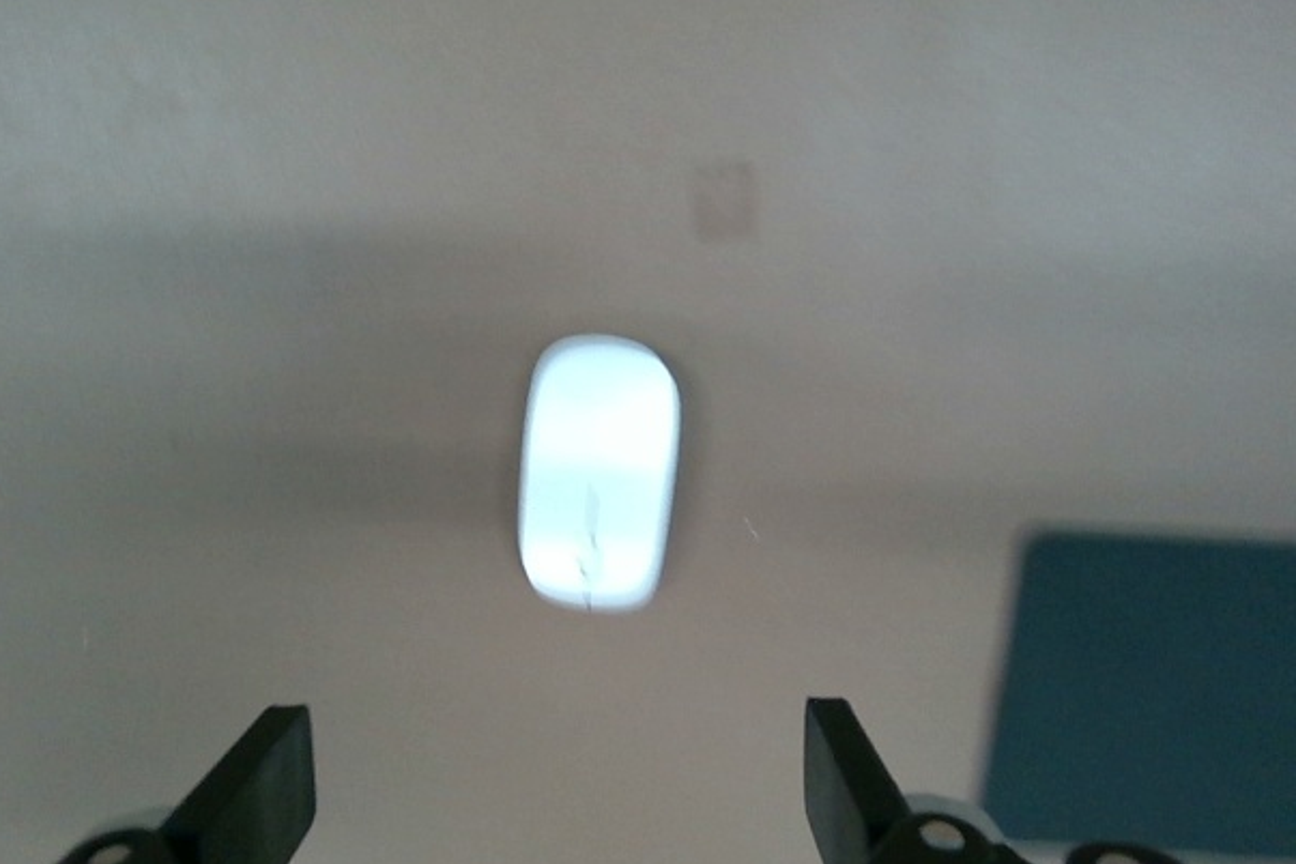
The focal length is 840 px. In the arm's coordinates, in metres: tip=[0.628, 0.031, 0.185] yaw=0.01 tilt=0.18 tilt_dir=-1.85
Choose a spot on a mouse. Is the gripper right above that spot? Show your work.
Mouse: at (598, 473)
Going straight down, the gripper lands at: (611, 440)
Error right in the picture ≈ -0.005 m
Error up in the picture ≈ -0.014 m
Picture right, in the arm's axes = (cos(yaw), sin(yaw)) = (cos(0.01), sin(0.01)) = (1.000, 0.010)
Picture up, in the arm's axes = (-sin(yaw), cos(yaw)) = (-0.010, 1.000)
Move = error right × picture right + error up × picture up = -0.005 × (1.000, 0.010) + (-0.014) × (-0.010, 1.000) = (-0.005, -0.014) m
Goal = tip + move = (0.628, 0.031) + (-0.005, -0.014) = (0.623, 0.017) m
Length of the move = √((-0.005)² + (-0.014)²) = 0.015 m
Lined up (within 0.02 m)? 0.015 < 0.02, so yes
